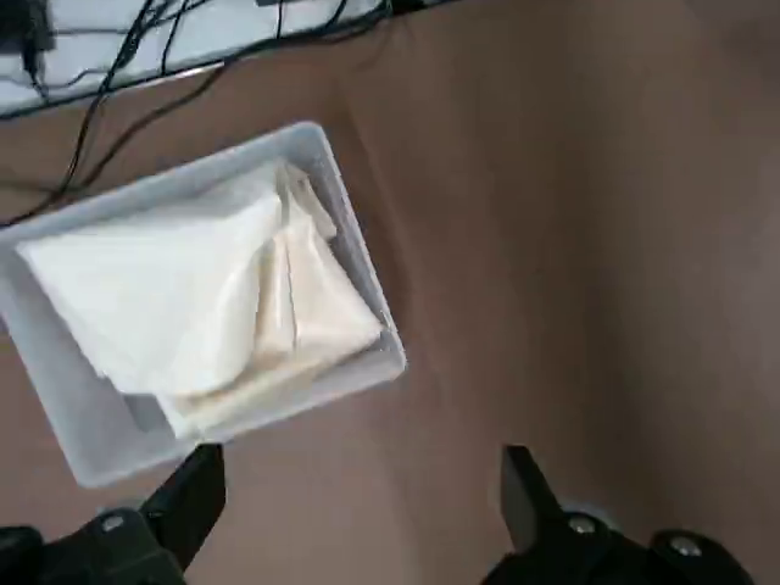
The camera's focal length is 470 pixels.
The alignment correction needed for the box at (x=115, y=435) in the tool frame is 28.4 centimetres to the left and 13.2 centimetres down.
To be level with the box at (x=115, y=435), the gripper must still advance 31.1 centimetres.
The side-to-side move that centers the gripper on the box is 28.4 centimetres to the left.
